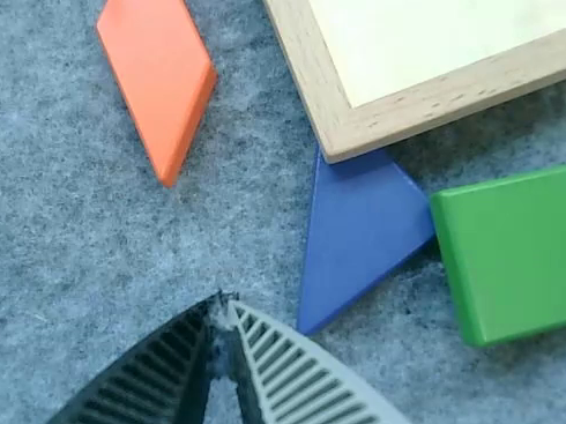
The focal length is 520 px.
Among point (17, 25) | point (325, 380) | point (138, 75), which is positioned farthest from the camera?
point (17, 25)

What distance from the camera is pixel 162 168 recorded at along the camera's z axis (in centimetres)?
13.2

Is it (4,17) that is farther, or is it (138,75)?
(4,17)

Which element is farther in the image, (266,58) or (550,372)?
(266,58)

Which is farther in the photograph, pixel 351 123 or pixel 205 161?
pixel 205 161

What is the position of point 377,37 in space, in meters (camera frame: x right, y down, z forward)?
(0.024, -0.045, 0.137)

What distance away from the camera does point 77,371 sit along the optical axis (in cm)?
14.1

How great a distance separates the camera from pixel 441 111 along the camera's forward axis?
120mm

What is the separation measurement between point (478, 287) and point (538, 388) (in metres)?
0.034

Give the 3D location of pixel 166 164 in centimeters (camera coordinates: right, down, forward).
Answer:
(-2.9, -1.2, 13.0)

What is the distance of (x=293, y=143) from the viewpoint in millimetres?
142

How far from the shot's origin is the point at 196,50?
13.4 cm

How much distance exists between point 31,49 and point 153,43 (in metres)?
0.046

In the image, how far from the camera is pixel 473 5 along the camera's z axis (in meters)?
0.135

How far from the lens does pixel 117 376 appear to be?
3.68 inches

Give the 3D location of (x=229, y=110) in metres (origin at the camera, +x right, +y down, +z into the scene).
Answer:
(-0.015, -0.028, 0.146)

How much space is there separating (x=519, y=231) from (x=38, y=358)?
128 mm

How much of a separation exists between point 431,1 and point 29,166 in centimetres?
12.0

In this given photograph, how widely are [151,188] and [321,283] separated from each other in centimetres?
5.6

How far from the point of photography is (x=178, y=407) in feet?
0.295

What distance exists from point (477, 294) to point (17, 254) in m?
0.124

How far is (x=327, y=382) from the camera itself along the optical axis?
9.2 cm

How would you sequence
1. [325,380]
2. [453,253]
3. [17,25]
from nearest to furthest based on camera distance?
[325,380], [453,253], [17,25]
